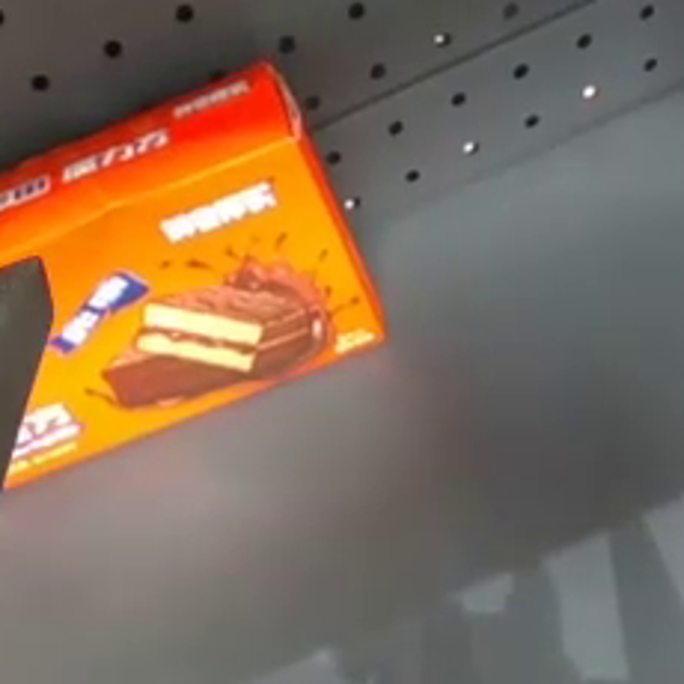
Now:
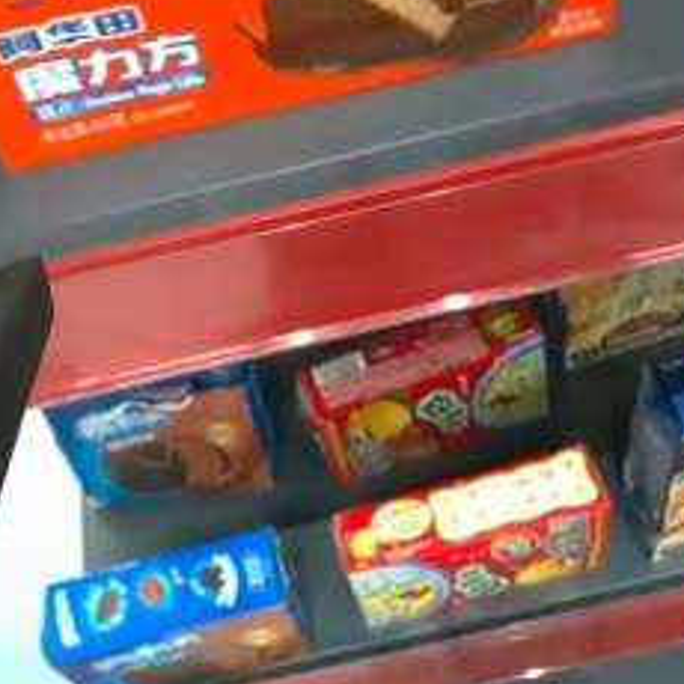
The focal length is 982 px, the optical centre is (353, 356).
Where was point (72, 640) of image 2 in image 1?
out of view
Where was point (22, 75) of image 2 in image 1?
out of view
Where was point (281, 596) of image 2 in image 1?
out of view
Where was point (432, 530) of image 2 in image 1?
out of view
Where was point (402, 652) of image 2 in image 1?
out of view
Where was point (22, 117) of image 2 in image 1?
out of view
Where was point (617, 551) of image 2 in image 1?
out of view
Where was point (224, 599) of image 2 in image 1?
out of view
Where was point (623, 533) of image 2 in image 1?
out of view
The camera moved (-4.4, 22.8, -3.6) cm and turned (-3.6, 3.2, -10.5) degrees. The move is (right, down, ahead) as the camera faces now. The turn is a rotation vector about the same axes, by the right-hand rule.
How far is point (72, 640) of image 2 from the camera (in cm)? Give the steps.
Match in image 1: out of view, so can't triangulate
Estimated depth: about 50.7 cm
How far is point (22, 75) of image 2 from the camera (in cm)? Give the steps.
Match in image 1: out of view, so can't triangulate
Estimated depth: about 23.9 cm
